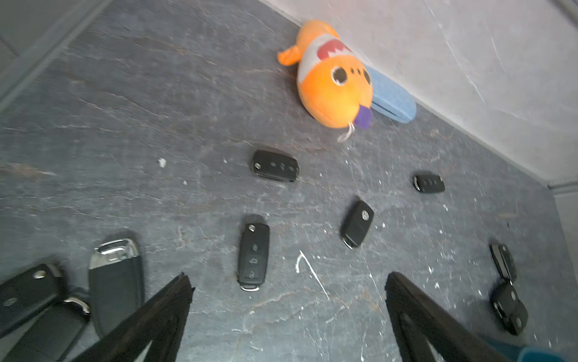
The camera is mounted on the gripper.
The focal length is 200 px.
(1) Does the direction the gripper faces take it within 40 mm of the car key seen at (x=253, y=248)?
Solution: no
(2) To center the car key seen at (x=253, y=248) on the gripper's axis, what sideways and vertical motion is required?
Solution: 40 mm to the left, 90 mm down
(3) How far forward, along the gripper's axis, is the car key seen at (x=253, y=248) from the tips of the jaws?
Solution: 111 mm
